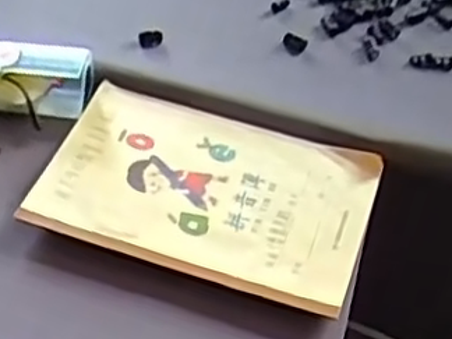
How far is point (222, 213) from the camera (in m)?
0.551
